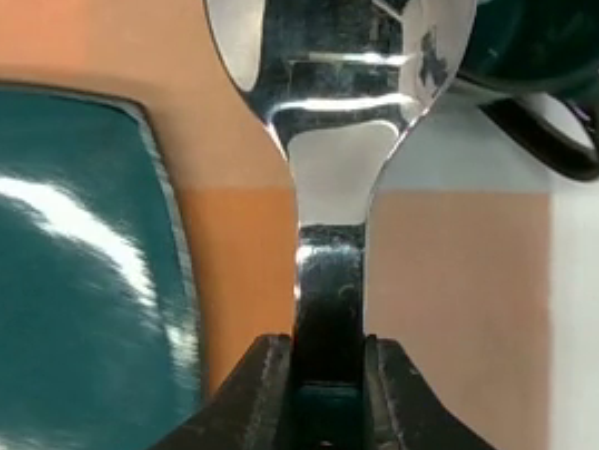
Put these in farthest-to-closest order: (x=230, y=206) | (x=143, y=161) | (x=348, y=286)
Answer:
(x=230, y=206), (x=143, y=161), (x=348, y=286)

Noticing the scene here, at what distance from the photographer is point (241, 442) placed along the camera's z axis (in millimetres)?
94

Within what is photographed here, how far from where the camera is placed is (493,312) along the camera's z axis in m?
0.320

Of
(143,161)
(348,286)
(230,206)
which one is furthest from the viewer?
(230,206)

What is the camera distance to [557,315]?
329 millimetres

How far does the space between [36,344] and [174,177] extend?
70 millimetres

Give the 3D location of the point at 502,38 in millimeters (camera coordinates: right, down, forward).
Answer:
(70, -64, 302)

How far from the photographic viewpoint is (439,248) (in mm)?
315

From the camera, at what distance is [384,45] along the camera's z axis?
0.450 feet

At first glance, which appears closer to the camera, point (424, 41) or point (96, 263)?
point (424, 41)

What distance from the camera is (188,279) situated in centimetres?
28.2

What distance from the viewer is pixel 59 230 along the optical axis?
0.272 metres

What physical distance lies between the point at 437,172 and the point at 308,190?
0.180 metres

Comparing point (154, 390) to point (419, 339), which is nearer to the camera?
point (154, 390)

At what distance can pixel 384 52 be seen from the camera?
137 mm

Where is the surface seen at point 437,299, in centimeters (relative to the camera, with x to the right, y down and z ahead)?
(5.0, 2.7, 31.6)

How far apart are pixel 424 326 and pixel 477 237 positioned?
38mm

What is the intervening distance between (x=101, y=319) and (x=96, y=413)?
30mm

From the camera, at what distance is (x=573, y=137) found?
32.3 centimetres

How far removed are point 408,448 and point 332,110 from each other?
6.4cm

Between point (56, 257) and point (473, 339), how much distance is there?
149 millimetres

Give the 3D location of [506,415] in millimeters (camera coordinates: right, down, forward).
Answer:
(77, 70, 322)
